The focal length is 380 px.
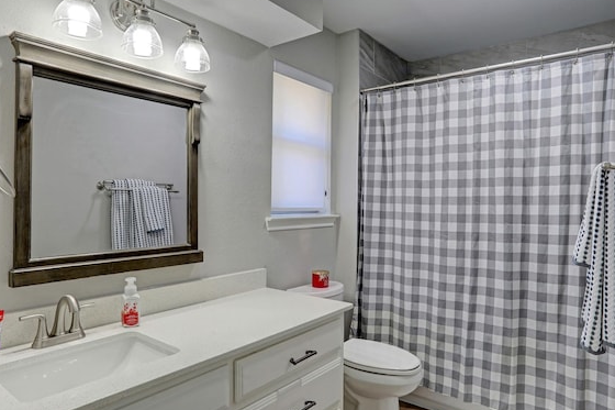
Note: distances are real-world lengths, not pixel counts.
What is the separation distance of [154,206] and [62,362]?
2.14 feet

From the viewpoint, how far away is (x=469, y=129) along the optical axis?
2269 mm

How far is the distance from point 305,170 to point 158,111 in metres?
1.11

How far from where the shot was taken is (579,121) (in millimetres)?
1944

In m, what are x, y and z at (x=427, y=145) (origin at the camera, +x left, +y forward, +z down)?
(-0.76, 2.42, -0.38)

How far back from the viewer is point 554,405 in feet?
6.63

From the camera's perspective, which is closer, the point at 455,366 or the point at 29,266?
the point at 29,266

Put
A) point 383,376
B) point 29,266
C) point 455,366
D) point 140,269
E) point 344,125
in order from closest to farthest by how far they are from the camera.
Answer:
point 29,266, point 140,269, point 383,376, point 455,366, point 344,125

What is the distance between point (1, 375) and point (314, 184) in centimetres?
188

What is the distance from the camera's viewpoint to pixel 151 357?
1285mm

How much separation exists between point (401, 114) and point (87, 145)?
1.86m

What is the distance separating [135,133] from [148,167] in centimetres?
15

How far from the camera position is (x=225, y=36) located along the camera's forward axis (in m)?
1.88

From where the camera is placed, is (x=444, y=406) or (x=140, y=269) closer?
(x=140, y=269)

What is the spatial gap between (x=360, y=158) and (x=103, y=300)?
184 cm

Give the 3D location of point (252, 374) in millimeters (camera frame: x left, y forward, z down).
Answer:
(188, 1295, 572)

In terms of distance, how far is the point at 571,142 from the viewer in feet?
6.46

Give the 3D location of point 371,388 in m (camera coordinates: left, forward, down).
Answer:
(-0.32, 1.94, 0.93)

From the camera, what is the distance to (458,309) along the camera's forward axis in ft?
7.56

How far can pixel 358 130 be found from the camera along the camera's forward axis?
269cm

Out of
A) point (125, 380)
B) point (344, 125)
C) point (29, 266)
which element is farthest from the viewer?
point (344, 125)

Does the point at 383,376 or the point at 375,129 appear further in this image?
the point at 375,129

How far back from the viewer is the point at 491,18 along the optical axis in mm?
2460
